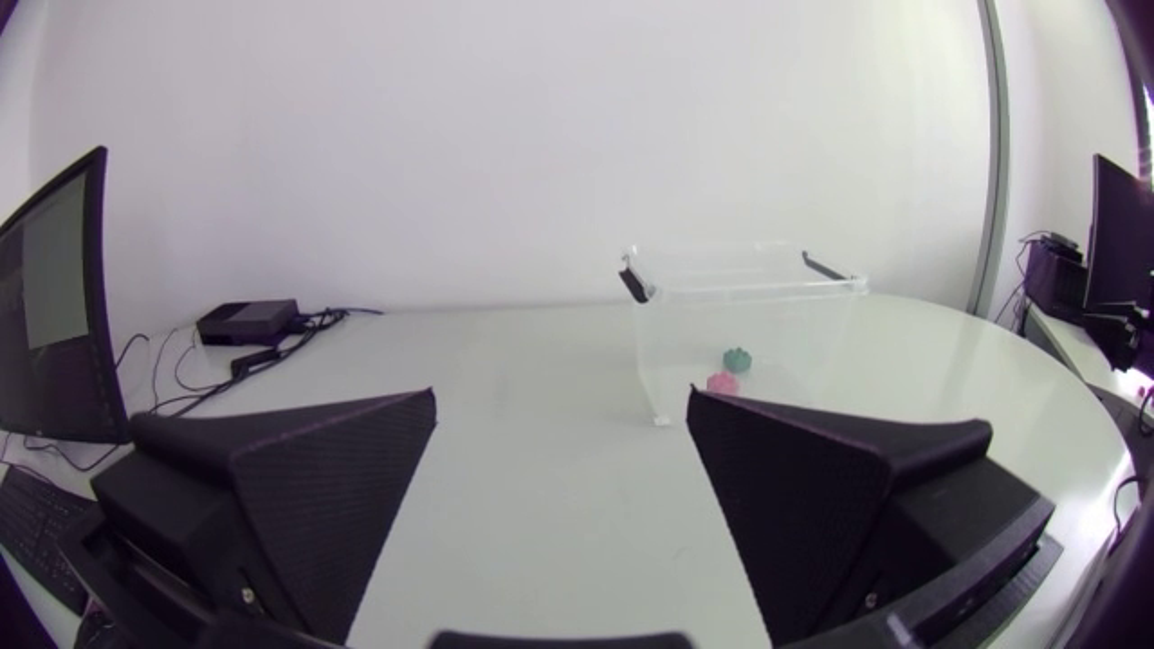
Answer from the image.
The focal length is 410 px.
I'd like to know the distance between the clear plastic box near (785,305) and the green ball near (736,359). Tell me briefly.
Best guess: 8.6 cm.

